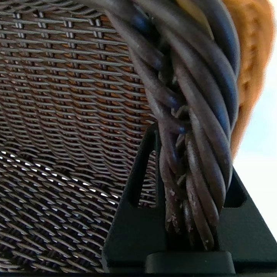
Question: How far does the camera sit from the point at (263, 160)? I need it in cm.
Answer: Roughly 28.3 cm.

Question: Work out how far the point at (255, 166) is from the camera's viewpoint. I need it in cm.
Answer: I'd estimate 29.1 cm.

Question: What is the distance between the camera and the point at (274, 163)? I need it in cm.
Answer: Somewhere near 27.9 cm.

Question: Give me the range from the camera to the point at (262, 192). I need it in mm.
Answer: The depth is 302 mm.

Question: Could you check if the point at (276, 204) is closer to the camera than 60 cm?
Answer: yes

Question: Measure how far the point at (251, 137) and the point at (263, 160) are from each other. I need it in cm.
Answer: Somewhere around 3.2 cm.

